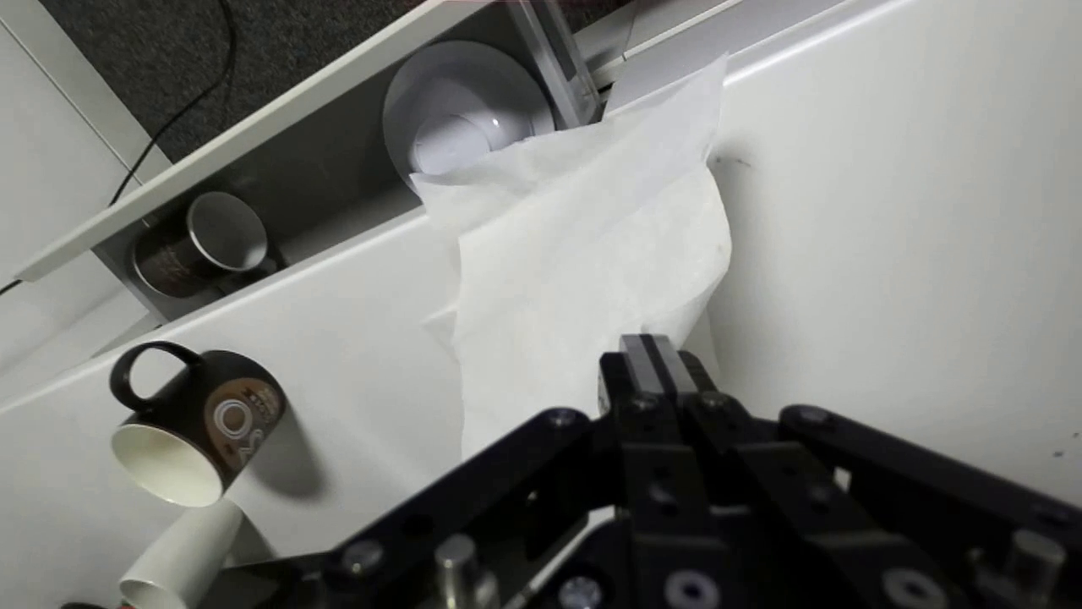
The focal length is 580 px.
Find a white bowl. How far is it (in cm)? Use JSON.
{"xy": [466, 102], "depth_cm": 48.6}
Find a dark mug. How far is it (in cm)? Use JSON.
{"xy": [182, 253], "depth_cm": 58.1}
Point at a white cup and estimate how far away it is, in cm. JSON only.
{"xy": [187, 550], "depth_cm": 54.6}
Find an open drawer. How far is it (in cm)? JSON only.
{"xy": [253, 127], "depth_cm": 42.9}
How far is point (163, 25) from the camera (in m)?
1.29
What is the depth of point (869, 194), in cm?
30.9
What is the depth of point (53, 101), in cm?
128.7
